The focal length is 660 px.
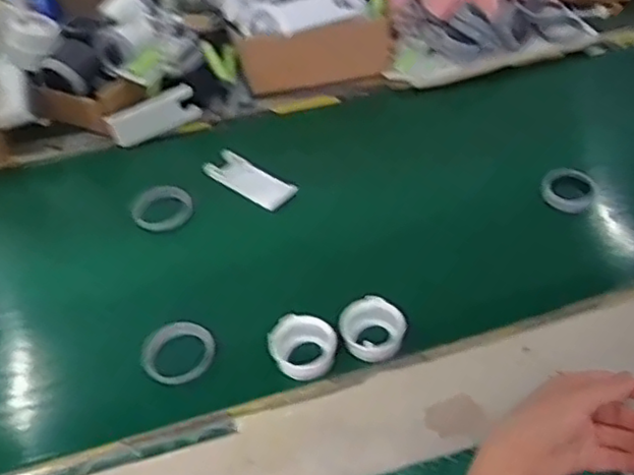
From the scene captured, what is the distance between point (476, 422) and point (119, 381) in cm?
43.0

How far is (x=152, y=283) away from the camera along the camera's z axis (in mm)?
801

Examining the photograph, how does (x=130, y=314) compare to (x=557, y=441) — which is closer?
(x=557, y=441)

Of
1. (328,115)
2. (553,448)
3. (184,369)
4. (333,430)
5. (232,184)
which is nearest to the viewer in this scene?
(553,448)

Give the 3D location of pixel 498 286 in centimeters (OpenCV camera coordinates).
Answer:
(21.9, 5.9, 78.4)

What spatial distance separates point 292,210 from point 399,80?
0.754ft

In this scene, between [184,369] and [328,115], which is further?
[328,115]

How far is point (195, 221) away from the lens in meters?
0.792

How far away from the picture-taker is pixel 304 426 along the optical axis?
1.732ft

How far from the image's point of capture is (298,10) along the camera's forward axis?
82.8cm

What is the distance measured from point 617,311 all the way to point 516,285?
0.662ft

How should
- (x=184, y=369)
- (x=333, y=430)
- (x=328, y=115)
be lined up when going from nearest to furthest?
(x=333, y=430) → (x=184, y=369) → (x=328, y=115)

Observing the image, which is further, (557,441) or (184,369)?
(184,369)

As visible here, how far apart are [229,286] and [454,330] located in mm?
278

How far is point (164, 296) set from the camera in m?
0.799

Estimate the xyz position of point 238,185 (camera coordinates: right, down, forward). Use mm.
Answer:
(-87, -59, 763)

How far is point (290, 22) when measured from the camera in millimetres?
833

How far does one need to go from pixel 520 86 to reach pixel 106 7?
1.837 ft

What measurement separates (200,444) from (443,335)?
0.371m

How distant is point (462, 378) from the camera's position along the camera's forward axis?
1.822 feet

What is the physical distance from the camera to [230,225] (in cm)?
79.5

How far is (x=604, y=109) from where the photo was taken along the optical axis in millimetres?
881

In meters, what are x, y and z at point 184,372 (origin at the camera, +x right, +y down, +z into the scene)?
(-0.116, 0.120, 0.604)
